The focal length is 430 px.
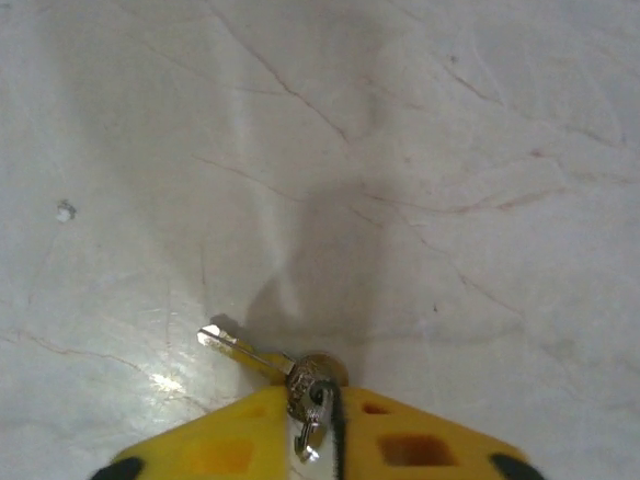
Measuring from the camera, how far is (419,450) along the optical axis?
0.235ft

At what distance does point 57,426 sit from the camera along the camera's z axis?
0.319 feet

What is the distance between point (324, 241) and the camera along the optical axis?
0.091 metres

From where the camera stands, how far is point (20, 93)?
9.1 centimetres

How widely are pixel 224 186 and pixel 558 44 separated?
0.072 m

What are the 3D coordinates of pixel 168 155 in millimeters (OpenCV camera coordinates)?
(-32, -18, 91)

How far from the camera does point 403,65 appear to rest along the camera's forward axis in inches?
3.44

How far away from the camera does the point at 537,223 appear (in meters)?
0.089

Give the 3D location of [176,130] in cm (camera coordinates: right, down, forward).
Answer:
(-3.0, -2.3, 9.0)

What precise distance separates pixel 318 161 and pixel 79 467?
3.55 inches

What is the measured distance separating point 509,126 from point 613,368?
0.055m

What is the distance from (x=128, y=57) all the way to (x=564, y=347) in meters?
0.110

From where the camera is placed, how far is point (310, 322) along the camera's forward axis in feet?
0.304

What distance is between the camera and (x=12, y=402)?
97mm

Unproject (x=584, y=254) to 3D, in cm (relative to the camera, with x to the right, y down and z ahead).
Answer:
(5.4, 0.3, 8.9)

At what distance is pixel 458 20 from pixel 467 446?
0.256 feet

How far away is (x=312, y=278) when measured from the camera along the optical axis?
0.092m

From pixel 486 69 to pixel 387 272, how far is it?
0.148ft
